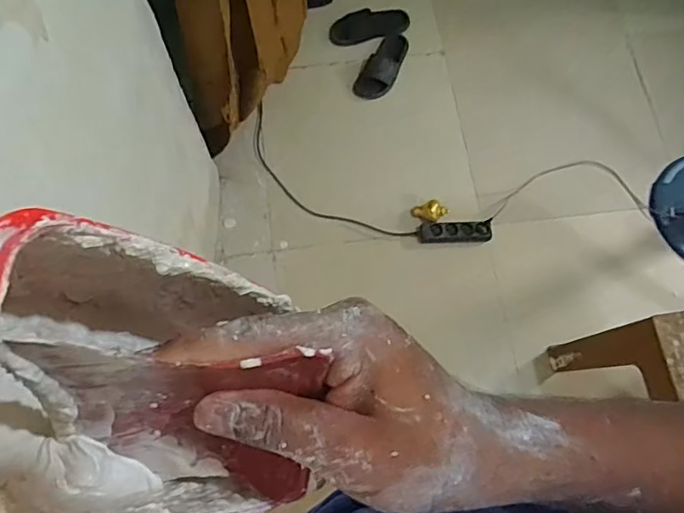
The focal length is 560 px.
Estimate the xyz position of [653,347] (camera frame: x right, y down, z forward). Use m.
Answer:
(0.592, 0.174, 1.063)

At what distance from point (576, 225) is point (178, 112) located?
3.692 feet

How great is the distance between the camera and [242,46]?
4.190ft

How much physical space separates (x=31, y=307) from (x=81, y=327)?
0.91 inches

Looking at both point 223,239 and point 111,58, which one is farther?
point 223,239

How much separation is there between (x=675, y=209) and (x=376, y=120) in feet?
2.925

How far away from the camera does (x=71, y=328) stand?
0.254 metres

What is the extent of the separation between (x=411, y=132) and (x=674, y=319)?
93.0cm

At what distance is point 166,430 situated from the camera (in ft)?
0.766

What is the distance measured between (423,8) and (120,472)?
1.795 metres

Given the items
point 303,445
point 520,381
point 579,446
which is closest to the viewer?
point 303,445

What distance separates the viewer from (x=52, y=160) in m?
0.679

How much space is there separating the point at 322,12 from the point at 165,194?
103.9cm

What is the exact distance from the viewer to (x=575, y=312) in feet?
5.478

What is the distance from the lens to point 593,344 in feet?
4.242

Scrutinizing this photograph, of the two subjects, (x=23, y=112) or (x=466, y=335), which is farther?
(x=466, y=335)

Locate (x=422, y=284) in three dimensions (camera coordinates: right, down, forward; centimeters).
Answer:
(22.5, 7.7, 155.7)

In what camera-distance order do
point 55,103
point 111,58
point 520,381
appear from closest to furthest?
point 55,103 → point 111,58 → point 520,381

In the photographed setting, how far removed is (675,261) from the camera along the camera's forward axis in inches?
61.90

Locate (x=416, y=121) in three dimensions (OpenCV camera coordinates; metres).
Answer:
(0.229, -0.412, 1.713)

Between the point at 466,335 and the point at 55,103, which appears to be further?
the point at 466,335

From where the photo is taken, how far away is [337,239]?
1553 mm

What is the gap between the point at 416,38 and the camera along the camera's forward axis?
5.697 ft
